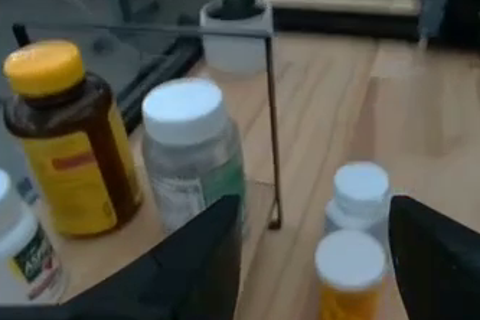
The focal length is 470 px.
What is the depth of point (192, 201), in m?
0.292
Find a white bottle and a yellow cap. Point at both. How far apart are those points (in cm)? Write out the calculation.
White bottle: pixel (0, 255), depth: about 26.1 cm
Yellow cap: pixel (42, 69), depth: about 28.2 cm
Difference in the image plane: about 10.9 cm
Depth difference = 28.2 - 26.1 = 2.1 cm
Total distance = sqrt(difference in the image plane^2 + depth difference^2) = sqrt(10.9^2 + 2.1^2) = 11.1 cm
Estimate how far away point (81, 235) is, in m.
0.350
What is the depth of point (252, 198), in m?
0.378
